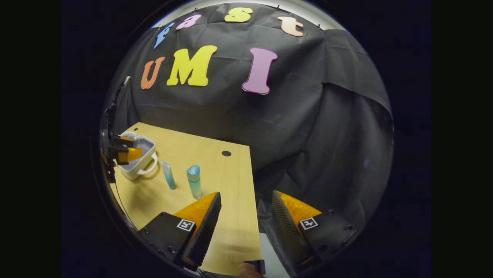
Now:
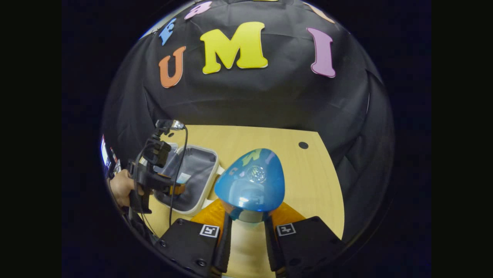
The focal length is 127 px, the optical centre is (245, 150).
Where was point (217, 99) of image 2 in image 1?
[170, 107]
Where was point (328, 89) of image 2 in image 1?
[262, 105]
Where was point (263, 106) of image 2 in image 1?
[202, 117]
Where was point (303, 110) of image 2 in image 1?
[235, 124]
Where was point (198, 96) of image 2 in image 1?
[158, 102]
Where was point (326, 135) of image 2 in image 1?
[257, 148]
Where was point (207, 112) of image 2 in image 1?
[162, 117]
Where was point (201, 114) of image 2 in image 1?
[157, 118]
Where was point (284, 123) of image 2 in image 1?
[217, 134]
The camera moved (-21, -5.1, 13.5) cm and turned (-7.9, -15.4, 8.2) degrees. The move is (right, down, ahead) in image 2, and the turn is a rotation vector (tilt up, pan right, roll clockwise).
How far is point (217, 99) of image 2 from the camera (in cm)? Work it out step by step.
In image 1: (170, 107)
Lens distortion: too large to triangulate
Depth by eye ≈ 65.3 cm
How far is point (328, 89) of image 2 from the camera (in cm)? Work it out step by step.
In image 1: (262, 105)
Lens distortion: too large to triangulate
Depth by eye ≈ 48.8 cm
